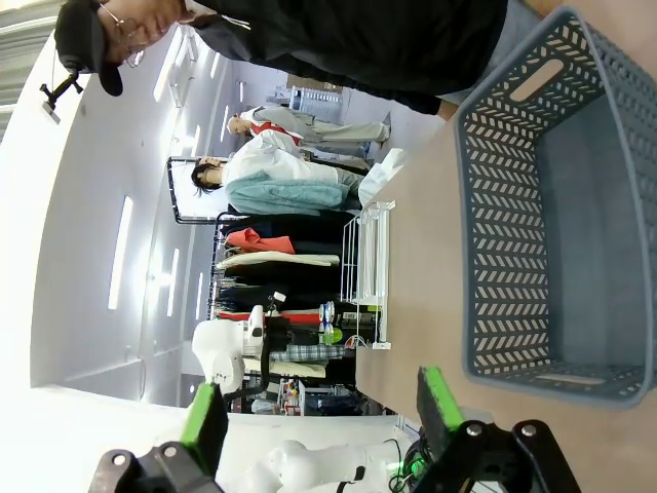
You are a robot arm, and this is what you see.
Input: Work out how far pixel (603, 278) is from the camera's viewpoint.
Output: The depth of pixel (603, 278) is 12.7 inches.
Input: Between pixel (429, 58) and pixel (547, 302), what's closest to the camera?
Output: Between pixel (429, 58) and pixel (547, 302), the one more in the foreground is pixel (547, 302).
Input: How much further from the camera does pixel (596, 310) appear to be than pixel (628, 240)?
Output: Subtracting the depth of pixel (628, 240) from that of pixel (596, 310) gives 1.8 inches.
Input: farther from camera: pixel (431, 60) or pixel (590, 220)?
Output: Between pixel (431, 60) and pixel (590, 220), the greater distance from the camera belongs to pixel (431, 60).
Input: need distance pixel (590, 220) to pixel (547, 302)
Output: Pixel (547, 302) lies at a distance from pixel (590, 220) of about 4.7 inches.
